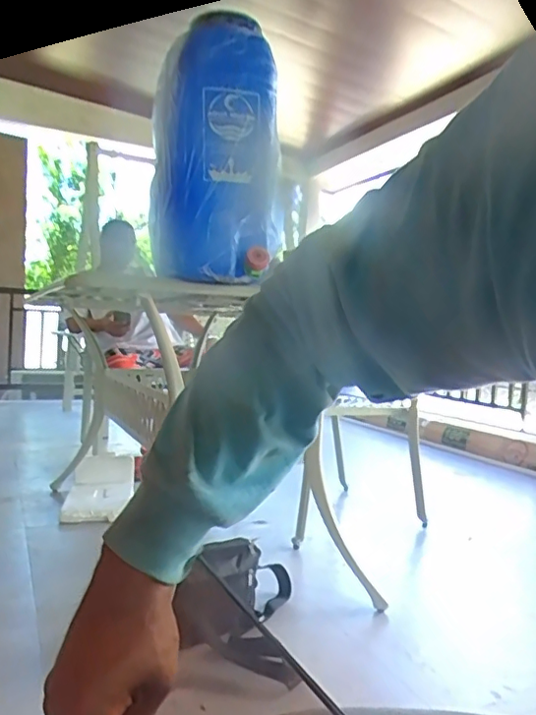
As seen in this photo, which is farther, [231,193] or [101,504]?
[101,504]

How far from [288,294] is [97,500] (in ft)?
6.174

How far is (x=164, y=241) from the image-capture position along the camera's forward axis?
3.242ft

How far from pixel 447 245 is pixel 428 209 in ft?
0.078

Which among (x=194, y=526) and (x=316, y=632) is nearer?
(x=194, y=526)

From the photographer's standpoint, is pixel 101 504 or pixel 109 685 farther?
pixel 101 504

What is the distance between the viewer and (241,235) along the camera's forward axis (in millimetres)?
935

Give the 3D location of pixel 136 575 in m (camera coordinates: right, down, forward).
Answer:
(-0.088, 0.145, 0.371)

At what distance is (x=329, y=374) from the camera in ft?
1.378

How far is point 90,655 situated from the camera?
0.351 m

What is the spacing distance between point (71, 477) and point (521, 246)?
89.30 inches

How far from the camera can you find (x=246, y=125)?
35.79 inches

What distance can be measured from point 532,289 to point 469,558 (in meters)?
1.873

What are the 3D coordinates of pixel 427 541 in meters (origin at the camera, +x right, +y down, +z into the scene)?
(0.541, 0.625, 1.900)

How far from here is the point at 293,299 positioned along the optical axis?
39.7cm

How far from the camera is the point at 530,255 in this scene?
237 mm

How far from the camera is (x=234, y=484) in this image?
407mm

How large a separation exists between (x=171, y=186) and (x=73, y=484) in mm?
1600

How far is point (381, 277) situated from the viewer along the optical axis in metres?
0.327

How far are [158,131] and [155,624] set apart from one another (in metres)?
0.981

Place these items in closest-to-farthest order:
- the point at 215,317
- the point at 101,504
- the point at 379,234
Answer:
the point at 379,234
the point at 101,504
the point at 215,317

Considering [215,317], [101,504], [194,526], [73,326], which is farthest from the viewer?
[73,326]

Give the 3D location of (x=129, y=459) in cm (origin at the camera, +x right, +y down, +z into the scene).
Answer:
(-58.7, 43.3, 236.0)
